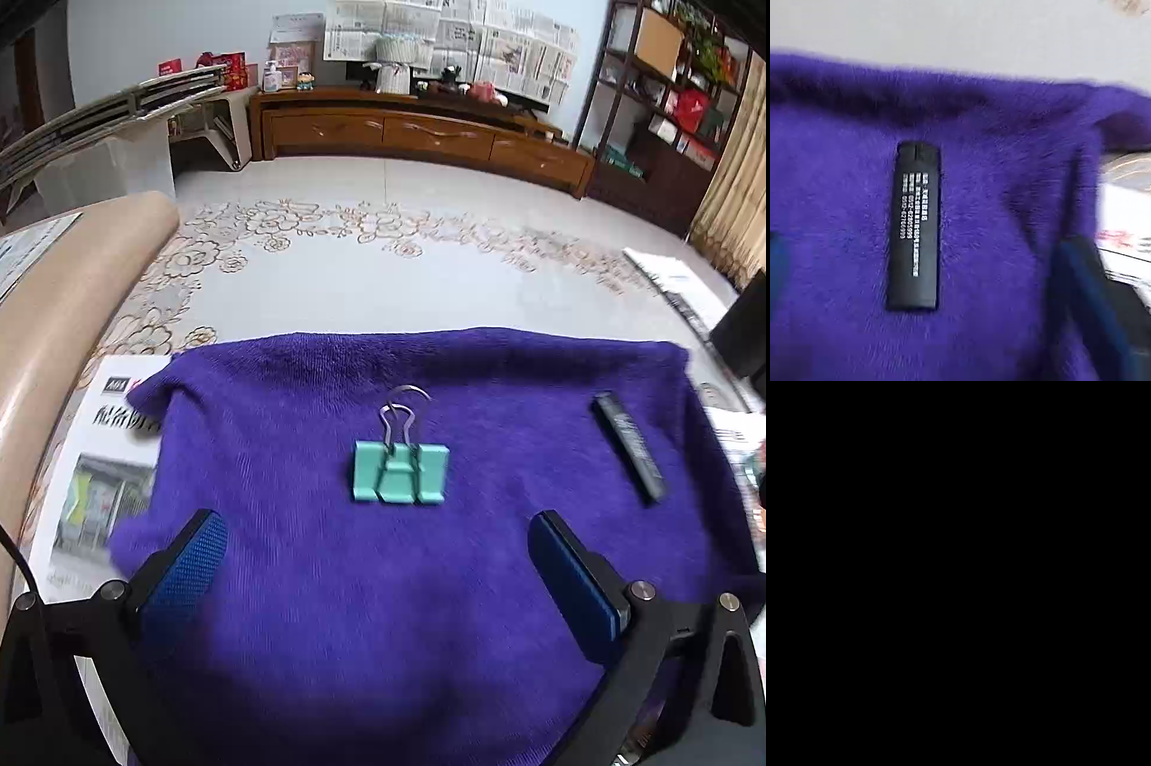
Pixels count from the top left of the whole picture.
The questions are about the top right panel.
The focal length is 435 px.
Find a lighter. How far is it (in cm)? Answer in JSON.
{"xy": [914, 227], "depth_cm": 18.0}
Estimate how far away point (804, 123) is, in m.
0.229
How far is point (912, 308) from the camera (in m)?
0.164
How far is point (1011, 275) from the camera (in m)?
0.172
